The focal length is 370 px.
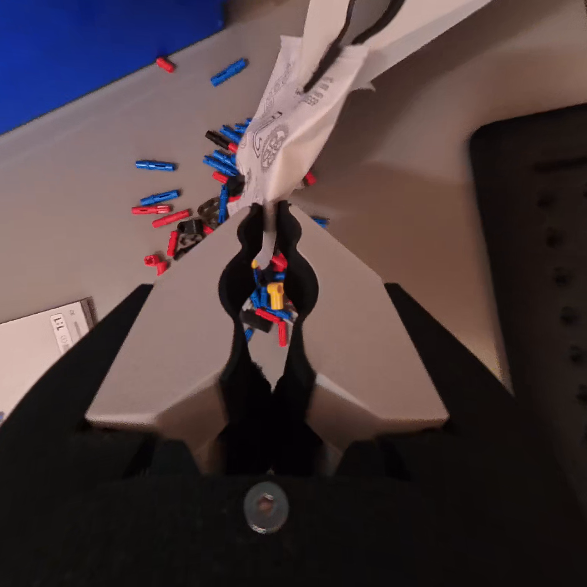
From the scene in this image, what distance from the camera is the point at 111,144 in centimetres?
21.8

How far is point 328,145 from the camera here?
218 mm

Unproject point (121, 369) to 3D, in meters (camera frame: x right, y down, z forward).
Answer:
(-0.035, 0.015, 0.073)

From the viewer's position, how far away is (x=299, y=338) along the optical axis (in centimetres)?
8.2

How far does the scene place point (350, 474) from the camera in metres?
0.06

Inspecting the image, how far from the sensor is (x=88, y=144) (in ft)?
0.71

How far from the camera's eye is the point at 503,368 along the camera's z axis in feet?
0.77

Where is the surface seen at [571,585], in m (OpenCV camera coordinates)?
(0.034, 0.036, 0.053)

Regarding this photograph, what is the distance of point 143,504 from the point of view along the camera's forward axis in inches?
2.06

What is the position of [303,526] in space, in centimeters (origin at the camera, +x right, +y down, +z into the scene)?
(0.1, 3.0, 5.2)

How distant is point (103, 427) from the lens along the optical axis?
0.07 meters

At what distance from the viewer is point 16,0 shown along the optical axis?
12.5cm
